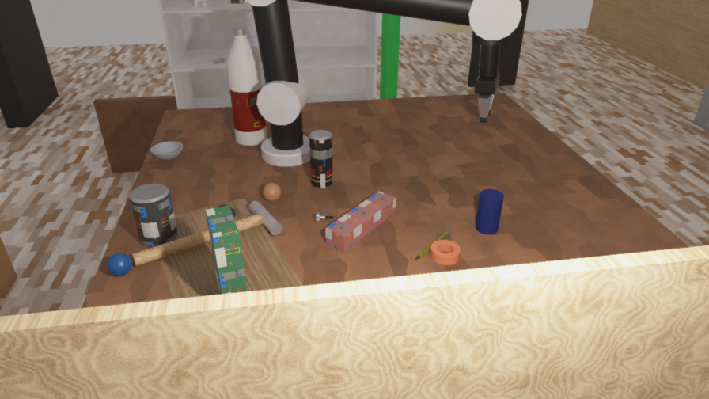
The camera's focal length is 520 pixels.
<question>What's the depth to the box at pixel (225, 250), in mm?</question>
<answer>798</answer>
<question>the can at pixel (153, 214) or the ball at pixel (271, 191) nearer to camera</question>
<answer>can</answer>
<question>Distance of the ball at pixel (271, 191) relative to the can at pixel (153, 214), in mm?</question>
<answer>267</answer>
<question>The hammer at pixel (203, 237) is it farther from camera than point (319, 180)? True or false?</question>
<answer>false</answer>
